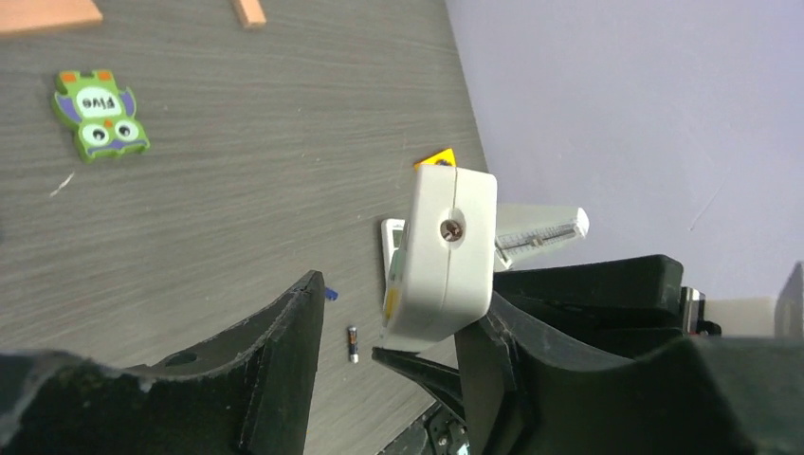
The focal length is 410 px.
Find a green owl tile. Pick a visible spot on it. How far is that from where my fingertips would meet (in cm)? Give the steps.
Where the fingertips would meet: at (393, 279), depth ≈ 14.9 cm
Green owl tile: at (93, 106), depth ≈ 32.8 cm
Forward = object depth - fingertip depth = 32.8 - 14.9 = 17.9 cm
Right of the fingertips ≈ -24.7 cm
Down from the fingertips ≈ -11.7 cm
Total distance = √(forward² + right² + down²) = √(17.9² + (-24.7)² + (-11.7)²) = 32.7 cm
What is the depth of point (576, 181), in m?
0.764
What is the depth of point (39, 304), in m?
0.299
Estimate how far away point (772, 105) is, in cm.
57.6
